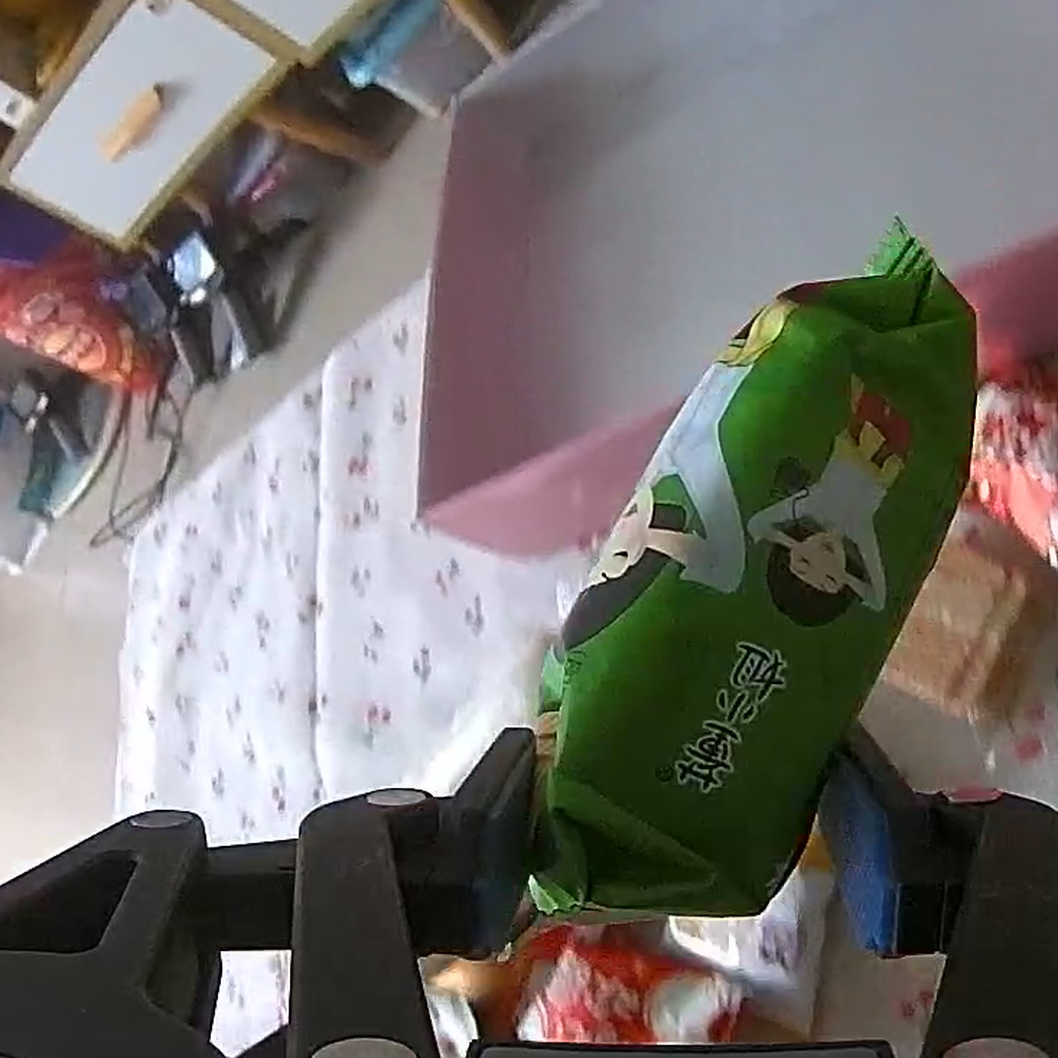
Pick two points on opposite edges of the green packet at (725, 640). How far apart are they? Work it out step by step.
Physical size ~ 8.9 cm
Endpoints: (598, 920), (911, 236)
Size in pixels = sqrt((911 - 598)**2 + (920 - 236)**2) = 752 px
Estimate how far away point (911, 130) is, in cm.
32.7
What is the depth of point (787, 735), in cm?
11.4
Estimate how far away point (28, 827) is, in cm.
142.4
